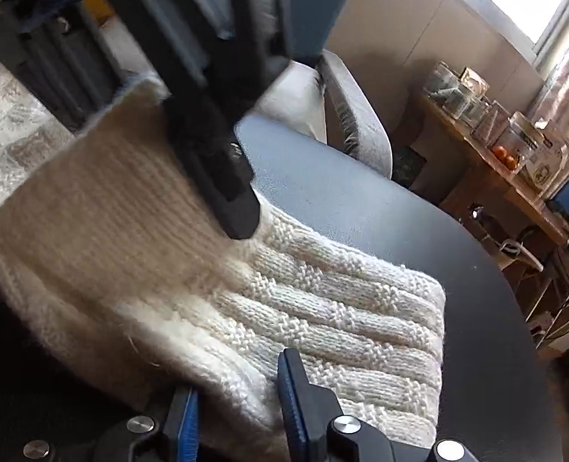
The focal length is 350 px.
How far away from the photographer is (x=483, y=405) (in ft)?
0.60

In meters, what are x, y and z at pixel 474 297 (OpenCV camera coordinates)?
(0.168, 0.053, 0.267)

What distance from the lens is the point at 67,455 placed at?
5.6 cm

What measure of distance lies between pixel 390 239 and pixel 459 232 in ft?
0.48

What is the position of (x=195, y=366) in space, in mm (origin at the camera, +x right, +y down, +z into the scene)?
(-27, 41, 98)

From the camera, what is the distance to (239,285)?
0.448 ft

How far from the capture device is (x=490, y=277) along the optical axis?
31.6 cm

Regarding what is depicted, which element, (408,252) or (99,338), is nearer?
(99,338)

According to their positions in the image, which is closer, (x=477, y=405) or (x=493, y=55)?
(x=477, y=405)

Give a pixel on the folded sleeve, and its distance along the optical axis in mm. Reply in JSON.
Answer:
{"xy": [307, 317], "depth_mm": 139}

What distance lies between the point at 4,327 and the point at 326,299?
0.13 m

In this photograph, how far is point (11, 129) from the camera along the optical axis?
15.3cm

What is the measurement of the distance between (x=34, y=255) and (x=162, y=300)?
0.156ft

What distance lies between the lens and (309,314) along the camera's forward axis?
0.14 m

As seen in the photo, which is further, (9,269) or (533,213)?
(533,213)

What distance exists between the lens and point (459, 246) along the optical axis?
0.32 metres

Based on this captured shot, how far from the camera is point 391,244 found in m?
0.25

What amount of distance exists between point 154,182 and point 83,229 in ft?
0.09
